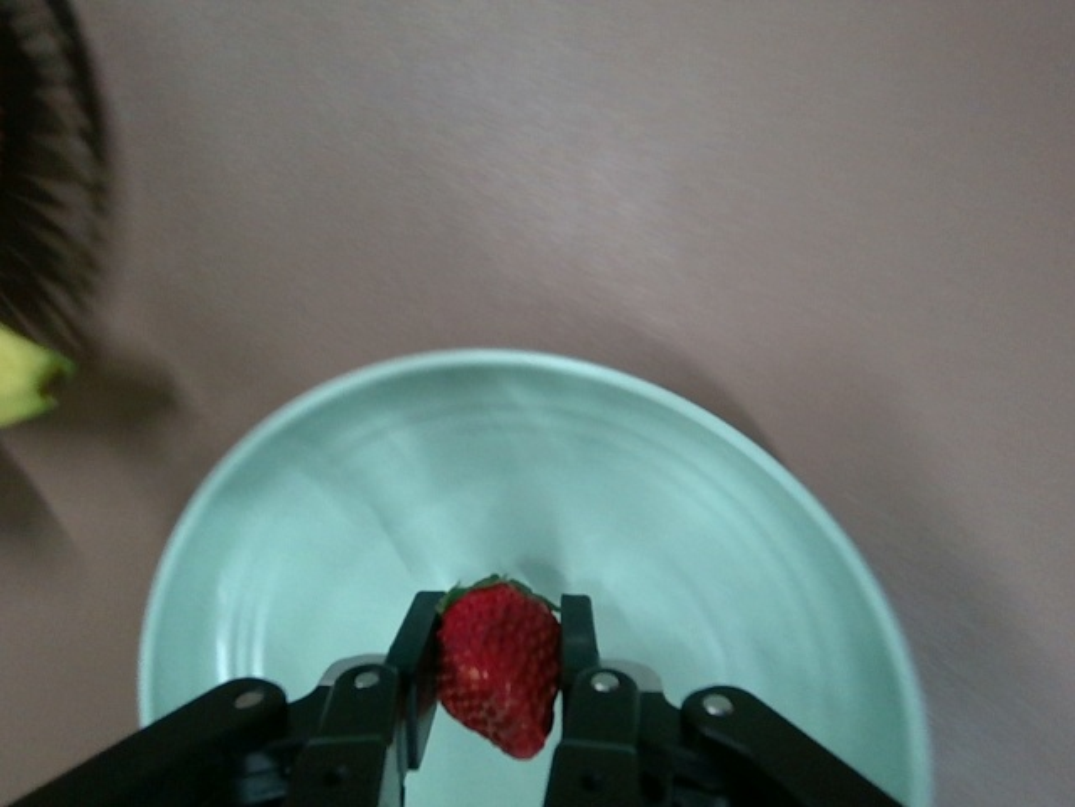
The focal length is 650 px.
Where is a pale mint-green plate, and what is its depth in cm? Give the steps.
Position in the image: (434, 469)
Opposite edges: (181, 520), (882, 597)
Size in pixels = sqrt((882 - 181)**2 + (597 - 520)**2) = 705 px
True size ~ 17.2 cm
Depth = focal length * true size / size in pixels = 650 * 17.2 / 705 = 15.9 cm
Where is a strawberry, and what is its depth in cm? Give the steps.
Position in the image: (498, 638)
Opposite edges: (496, 744), (502, 576)
Size in pixels = sqrt((502 - 496)**2 + (744 - 576)**2) = 168 px
True size ~ 3.5 cm
Depth = focal length * true size / size in pixels = 650 * 3.5 / 168 = 13.5 cm
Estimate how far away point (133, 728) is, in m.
0.213
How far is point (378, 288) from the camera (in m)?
0.182
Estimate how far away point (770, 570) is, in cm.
16.1
